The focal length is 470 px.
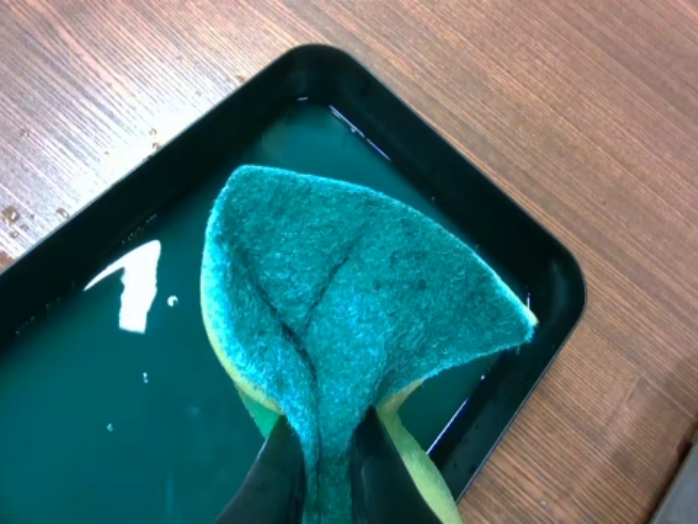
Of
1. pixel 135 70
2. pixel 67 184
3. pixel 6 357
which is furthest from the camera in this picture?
pixel 135 70

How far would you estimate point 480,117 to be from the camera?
0.291 m

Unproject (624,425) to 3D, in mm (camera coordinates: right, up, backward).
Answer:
(145, -87, -252)

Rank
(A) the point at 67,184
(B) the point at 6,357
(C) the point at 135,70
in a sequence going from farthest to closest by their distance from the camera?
(C) the point at 135,70 > (A) the point at 67,184 > (B) the point at 6,357

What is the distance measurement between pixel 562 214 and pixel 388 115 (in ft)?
0.406

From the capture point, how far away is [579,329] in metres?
0.263

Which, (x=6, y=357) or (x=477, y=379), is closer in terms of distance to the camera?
(x=6, y=357)

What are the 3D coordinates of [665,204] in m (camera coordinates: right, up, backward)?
(0.200, 0.036, -0.303)

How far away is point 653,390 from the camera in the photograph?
10.31 inches

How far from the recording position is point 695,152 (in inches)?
12.68

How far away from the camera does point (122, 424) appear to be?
197mm

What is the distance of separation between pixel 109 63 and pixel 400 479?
0.869ft

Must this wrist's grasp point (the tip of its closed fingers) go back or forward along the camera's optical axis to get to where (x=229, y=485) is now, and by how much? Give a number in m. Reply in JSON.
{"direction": "forward", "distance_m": 0.105}

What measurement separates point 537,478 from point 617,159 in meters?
0.202

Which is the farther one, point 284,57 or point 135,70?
point 135,70

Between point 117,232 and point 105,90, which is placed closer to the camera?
point 117,232

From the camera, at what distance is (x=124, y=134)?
0.779 ft

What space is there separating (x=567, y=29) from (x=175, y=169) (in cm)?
28.6

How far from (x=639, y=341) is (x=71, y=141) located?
0.322m

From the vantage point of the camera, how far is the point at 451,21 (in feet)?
1.014

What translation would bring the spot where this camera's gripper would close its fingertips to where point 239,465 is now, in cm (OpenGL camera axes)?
(-4.4, -5.4, -10.8)

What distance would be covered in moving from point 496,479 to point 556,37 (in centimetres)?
28.5

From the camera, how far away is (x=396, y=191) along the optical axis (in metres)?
0.254

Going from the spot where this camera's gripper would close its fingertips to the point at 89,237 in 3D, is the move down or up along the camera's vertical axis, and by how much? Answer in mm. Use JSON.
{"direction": "up", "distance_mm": 44}

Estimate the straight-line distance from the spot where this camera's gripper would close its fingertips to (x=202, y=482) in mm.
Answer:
133

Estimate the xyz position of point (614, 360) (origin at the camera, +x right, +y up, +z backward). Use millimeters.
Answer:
(145, -54, -262)

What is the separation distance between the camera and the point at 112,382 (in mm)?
201
